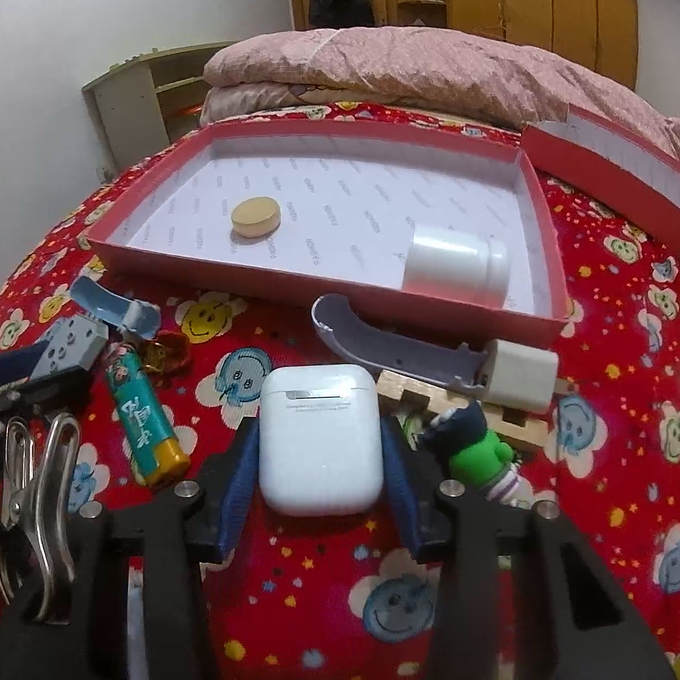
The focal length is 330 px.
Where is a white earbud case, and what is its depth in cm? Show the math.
Location: (319, 437)
Endpoints: (259, 443), (380, 438)
Apparent size = √((380 - 259)² + (443 - 438)²) = 121 px
True size ≈ 4.1 cm
Depth = focal length · true size / apparent size = 330 · 4.1 / 121 = 11.2 cm
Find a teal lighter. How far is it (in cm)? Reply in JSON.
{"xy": [144, 415], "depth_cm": 12.9}
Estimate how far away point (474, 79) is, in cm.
42.7
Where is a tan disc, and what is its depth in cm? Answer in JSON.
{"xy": [255, 217], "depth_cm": 18.9}
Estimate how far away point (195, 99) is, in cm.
119.9
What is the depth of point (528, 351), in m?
0.111
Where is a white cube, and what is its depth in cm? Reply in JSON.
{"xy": [522, 375], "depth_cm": 11.0}
